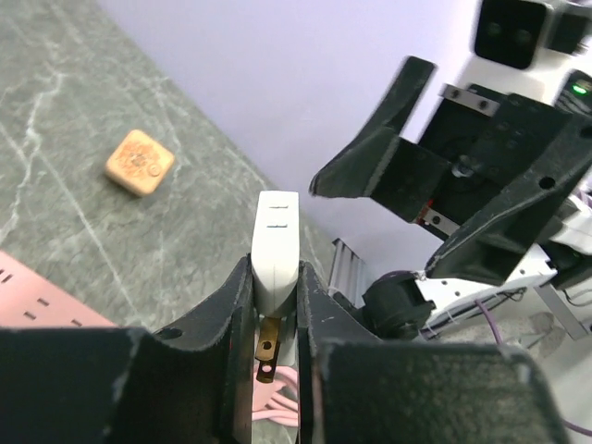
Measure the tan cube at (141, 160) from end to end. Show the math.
Physical size ≈ 6.0 cm
Endpoints: (123, 186), (155, 141)
Size in pixels = √((155 - 123)² + (186 - 141)²) = 55 px
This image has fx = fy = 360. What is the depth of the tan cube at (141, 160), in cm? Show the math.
Depth = focal length · physical size / size in pixels = 360 · 6.0 / 55 = 39.3 cm
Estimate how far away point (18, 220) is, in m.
0.319
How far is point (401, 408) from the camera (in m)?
0.030
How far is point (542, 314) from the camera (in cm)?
77.5
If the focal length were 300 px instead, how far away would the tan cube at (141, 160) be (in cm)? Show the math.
Depth = focal length · physical size / size in pixels = 300 · 6.0 / 55 = 32.7 cm
